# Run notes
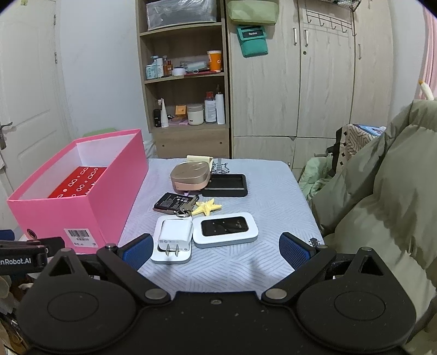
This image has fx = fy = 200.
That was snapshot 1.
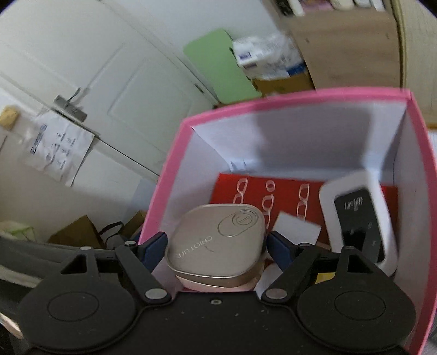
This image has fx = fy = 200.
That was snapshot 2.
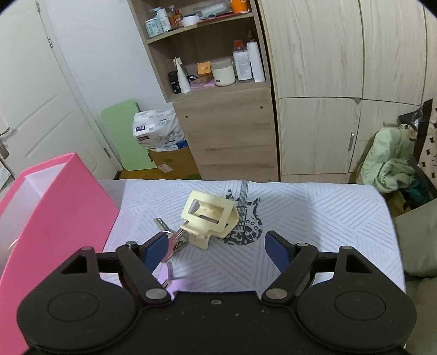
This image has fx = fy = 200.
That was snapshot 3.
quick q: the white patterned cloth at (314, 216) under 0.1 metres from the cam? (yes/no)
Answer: no
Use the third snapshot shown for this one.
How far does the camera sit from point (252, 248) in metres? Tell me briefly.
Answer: About 0.184 metres.
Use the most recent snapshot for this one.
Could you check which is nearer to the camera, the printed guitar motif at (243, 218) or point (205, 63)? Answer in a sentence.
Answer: Pretty sure it's the printed guitar motif at (243, 218).
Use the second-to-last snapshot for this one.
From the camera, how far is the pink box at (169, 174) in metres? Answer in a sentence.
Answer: Its depth is about 0.191 metres.
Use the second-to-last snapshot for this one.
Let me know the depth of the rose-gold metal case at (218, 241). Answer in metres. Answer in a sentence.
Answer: I'd estimate 0.123 metres.
